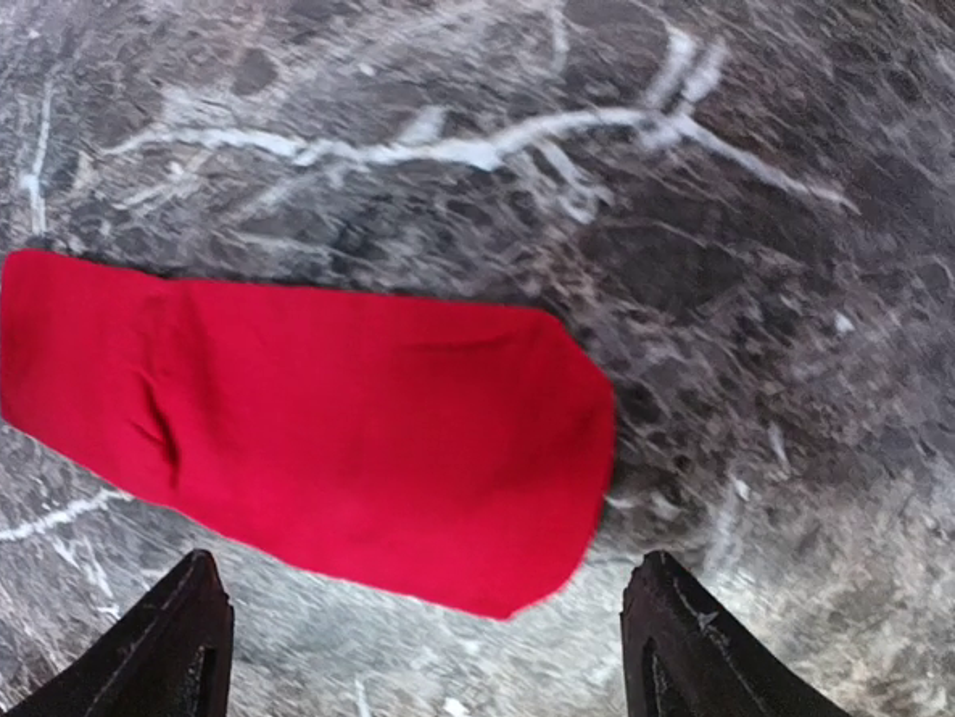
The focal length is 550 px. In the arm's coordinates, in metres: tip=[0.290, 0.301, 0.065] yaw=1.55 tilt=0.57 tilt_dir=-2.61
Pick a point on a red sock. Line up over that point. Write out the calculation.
Red sock: at (413, 447)
Where the gripper would land: (497, 493)
Offset right in the picture: about -0.022 m
Offset up in the picture: about 0.010 m
Picture right, in the arm's axes = (cos(yaw), sin(yaw)) = (cos(1.55), sin(1.55)) = (0.021, 1.000)
Picture up, in the arm's axes = (-sin(yaw), cos(yaw)) = (-1.000, 0.021)
Move = offset right * picture right + offset up * picture up = -0.022 * (0.021, 1.000) + 0.010 * (-1.000, 0.021) = (-0.010, -0.022) m
New position = tip + move = (0.290, 0.301) + (-0.010, -0.022) = (0.280, 0.279) m
Length of the move = sqrt((-0.010)^2 + (-0.022)^2) = 0.024 m
Lined up to begin with (within 0.02 m)? 0.024 >= 0.02, so no
